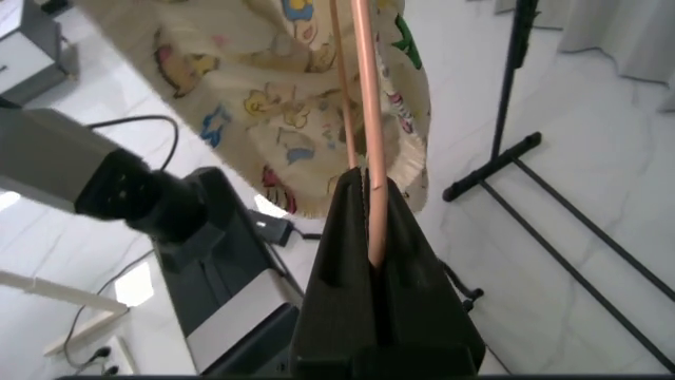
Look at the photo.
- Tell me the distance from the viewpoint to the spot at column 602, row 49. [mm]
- 1263 mm
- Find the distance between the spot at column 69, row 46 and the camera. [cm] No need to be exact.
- 263 cm
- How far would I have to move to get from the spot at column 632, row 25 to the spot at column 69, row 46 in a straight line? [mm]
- 3494 mm
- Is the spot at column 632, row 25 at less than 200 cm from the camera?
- Yes
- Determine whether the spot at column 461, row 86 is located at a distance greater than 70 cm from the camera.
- Yes
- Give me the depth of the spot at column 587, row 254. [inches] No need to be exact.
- 38 in
